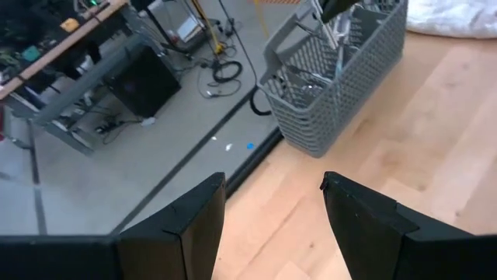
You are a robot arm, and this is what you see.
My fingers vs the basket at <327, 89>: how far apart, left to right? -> From here, 10.3 cm to the right.
